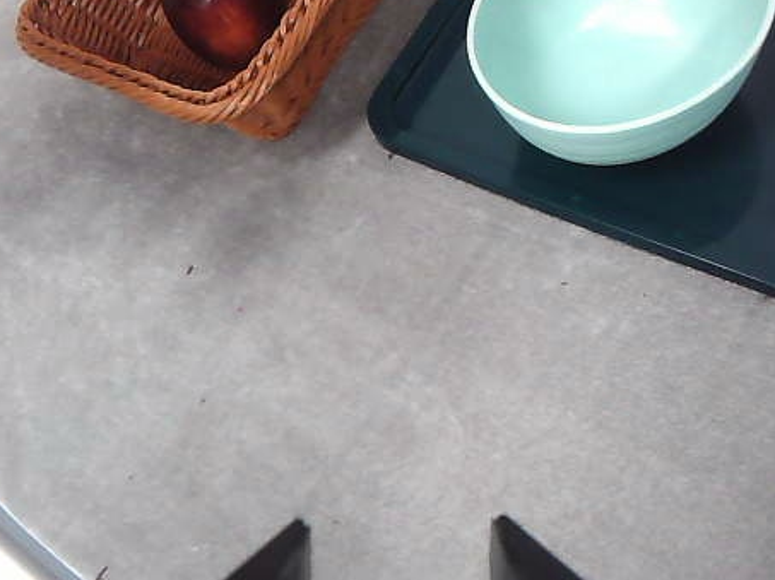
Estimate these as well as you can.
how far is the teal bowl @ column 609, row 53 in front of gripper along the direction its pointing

11.5 in.

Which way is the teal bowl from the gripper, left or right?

Right.

